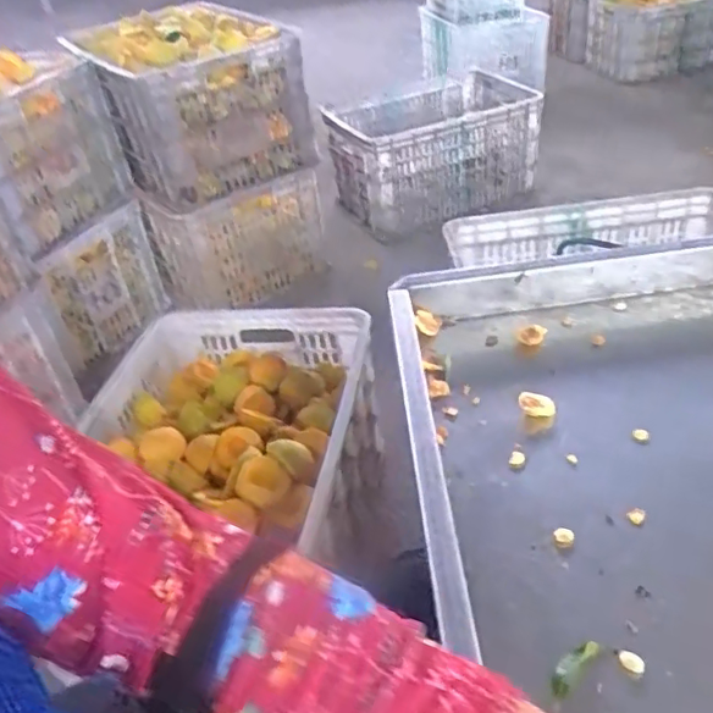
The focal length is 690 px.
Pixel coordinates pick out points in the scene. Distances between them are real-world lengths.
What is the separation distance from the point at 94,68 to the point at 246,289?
0.546 metres

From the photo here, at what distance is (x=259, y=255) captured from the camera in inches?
62.51

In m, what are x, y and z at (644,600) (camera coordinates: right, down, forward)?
(0.207, 0.175, 0.475)

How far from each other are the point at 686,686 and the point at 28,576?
0.394 metres

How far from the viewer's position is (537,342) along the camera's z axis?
0.709 metres

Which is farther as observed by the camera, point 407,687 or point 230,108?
point 230,108

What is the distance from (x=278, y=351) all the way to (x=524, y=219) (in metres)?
0.516

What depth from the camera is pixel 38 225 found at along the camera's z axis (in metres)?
1.347

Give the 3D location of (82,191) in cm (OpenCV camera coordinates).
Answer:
(-54.0, -32.9, 142.0)

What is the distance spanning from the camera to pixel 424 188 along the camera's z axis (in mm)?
1844

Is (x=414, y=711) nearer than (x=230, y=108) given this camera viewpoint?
Yes

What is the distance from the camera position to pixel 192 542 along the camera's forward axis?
342 mm

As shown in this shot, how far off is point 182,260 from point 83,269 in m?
0.224

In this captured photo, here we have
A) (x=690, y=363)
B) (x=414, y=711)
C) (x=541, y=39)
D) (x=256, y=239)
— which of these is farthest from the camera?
(x=541, y=39)

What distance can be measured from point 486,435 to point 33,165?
1092 mm

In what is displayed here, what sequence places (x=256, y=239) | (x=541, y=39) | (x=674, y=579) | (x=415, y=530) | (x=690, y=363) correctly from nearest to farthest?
(x=674, y=579) → (x=690, y=363) → (x=415, y=530) → (x=256, y=239) → (x=541, y=39)

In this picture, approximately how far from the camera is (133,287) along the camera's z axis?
63.39 inches

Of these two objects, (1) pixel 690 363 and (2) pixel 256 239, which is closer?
(1) pixel 690 363

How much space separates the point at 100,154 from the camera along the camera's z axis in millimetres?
1490

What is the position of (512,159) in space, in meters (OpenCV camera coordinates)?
(0.433, -0.546, 1.873)

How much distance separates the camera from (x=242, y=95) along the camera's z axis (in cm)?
147.0

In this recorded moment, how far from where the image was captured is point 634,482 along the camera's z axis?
55.5 cm

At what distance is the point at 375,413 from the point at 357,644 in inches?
28.70
